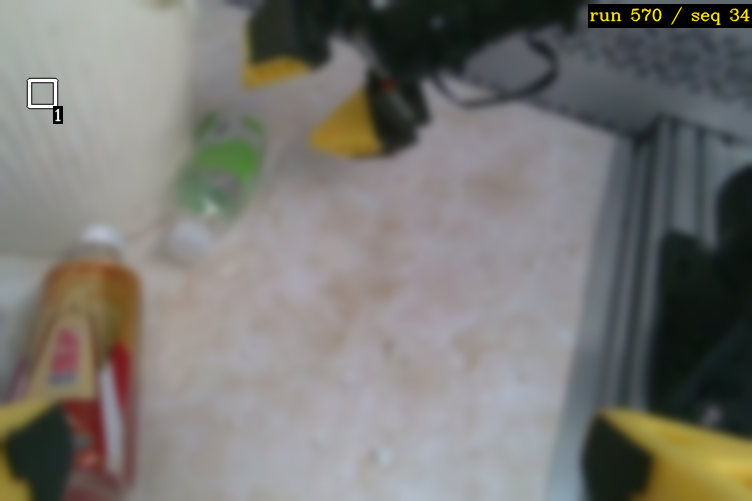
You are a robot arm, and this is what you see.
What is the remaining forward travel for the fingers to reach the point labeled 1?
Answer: Roughly 9.3 inches
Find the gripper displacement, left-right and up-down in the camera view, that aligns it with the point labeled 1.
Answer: Left: 6.5 inches / up: 0.7 inches
